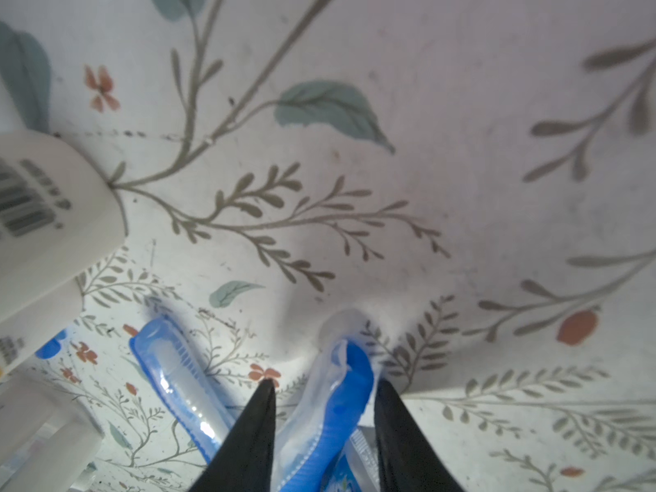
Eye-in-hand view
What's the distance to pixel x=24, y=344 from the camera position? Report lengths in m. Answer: around 0.102 m
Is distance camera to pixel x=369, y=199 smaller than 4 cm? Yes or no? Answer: no
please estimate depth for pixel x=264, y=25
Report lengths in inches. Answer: around 2.2 in
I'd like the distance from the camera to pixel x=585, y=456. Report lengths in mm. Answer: around 92 mm
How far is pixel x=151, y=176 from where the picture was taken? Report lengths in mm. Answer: around 81 mm
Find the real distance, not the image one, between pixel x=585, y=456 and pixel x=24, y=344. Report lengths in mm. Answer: around 200 mm
